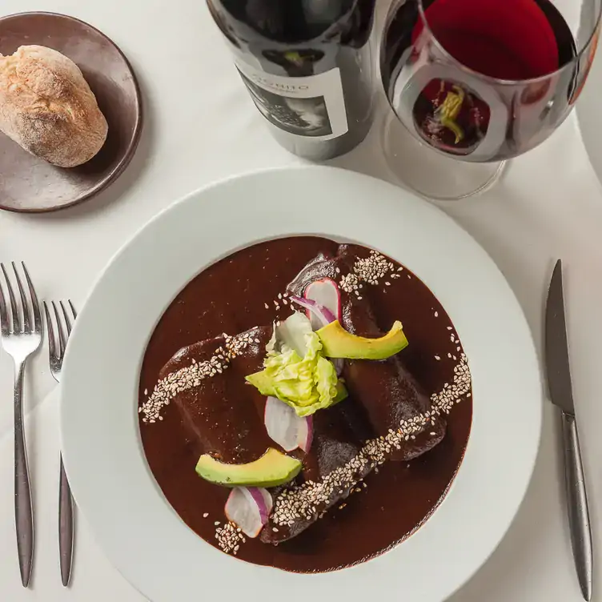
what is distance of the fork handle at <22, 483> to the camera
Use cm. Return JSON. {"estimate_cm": 61.5}
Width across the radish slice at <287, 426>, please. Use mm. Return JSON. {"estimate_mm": 26}
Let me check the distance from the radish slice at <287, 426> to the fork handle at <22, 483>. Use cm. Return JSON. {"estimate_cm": 17.8}
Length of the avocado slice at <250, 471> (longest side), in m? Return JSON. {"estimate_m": 0.061}
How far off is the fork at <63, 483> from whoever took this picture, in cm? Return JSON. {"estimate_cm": 61.1}
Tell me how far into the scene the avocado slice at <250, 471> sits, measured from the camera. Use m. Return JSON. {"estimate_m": 0.574}
